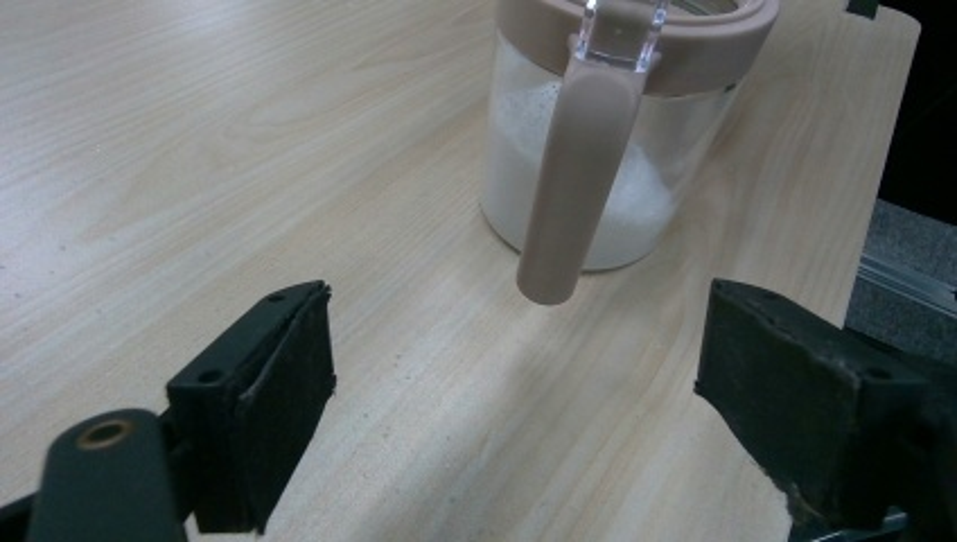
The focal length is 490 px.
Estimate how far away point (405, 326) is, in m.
0.169
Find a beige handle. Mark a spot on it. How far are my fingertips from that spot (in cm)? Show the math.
Where the fingertips would meet: at (520, 303), depth ≈ 11.4 cm
Beige handle: at (599, 95), depth ≈ 10.7 cm
Ahead = object depth − fingertip depth = 10.7 − 11.4 = -0.7 cm
Right of the fingertips ≈ 1.7 cm
Down from the fingertips ≈ -4.6 cm
Distance = √(ahead² + right² + down²) = √((-0.7)² + 1.7² + (-4.6)²) = 5.0 cm
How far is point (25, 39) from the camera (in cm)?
26.0
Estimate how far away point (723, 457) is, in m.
0.149
